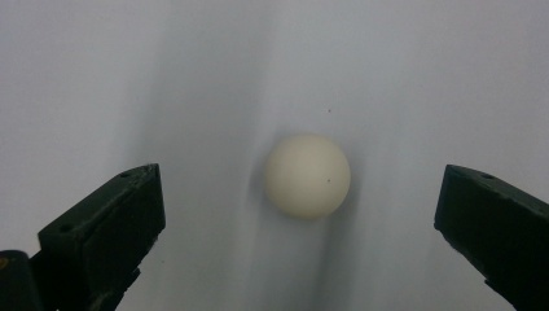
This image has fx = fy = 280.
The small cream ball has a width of 4 centimetres.
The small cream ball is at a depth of 12 centimetres.
